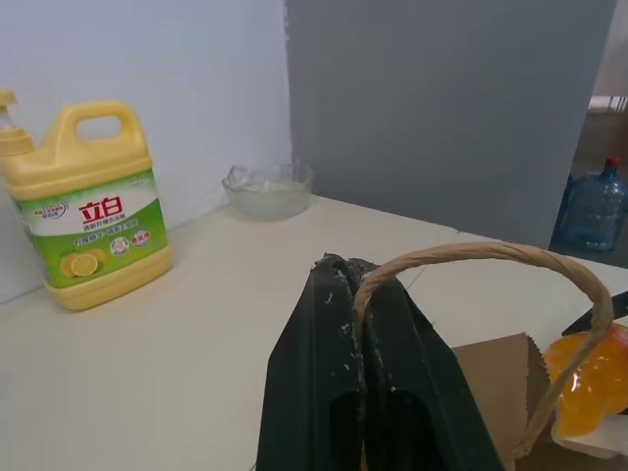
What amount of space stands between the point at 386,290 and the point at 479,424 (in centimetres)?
2.7

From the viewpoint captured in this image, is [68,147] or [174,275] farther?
[174,275]

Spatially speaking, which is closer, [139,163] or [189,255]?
[139,163]

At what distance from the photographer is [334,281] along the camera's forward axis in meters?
0.076

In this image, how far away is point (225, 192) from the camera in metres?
0.717

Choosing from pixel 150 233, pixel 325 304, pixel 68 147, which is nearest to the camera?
pixel 325 304

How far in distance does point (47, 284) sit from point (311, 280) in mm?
464

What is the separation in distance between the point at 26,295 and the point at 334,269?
0.553 m

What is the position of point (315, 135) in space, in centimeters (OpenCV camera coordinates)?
(0.2, -21.3, 80.9)

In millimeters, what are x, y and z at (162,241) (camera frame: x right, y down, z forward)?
(-196, 5, 498)

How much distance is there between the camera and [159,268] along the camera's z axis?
505 mm

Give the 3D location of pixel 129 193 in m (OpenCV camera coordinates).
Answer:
(-0.213, -0.051, 0.442)

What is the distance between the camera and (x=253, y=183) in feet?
2.444

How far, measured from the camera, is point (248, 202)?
645 millimetres

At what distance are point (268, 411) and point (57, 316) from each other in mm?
490

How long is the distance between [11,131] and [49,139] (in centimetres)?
3.2

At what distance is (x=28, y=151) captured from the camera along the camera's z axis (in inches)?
14.96

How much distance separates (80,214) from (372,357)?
434 millimetres

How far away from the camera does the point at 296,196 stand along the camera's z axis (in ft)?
2.177

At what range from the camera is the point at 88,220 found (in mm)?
415

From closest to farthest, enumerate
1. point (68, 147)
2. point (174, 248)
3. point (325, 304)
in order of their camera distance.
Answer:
1. point (325, 304)
2. point (68, 147)
3. point (174, 248)

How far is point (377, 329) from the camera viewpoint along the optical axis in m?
0.065
